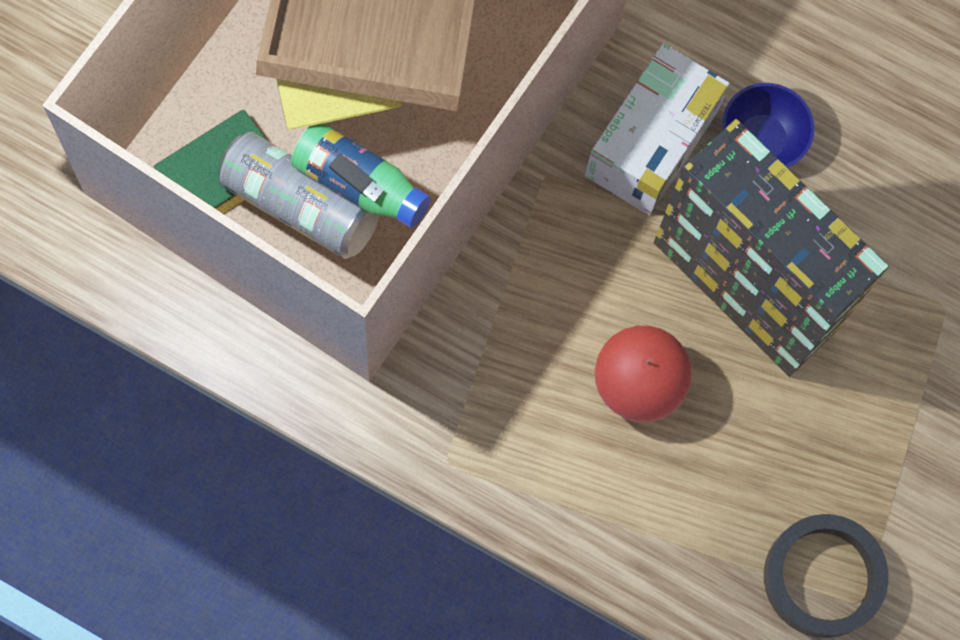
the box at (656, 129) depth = 5.8 ft
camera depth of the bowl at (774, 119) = 6.1 ft
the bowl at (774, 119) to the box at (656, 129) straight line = 0.4 ft
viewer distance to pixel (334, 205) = 5.6 ft
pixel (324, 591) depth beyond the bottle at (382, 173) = 2.1 ft
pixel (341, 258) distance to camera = 5.9 ft
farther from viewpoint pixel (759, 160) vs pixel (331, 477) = Pixel (331, 477)
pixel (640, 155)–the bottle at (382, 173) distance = 0.8 ft
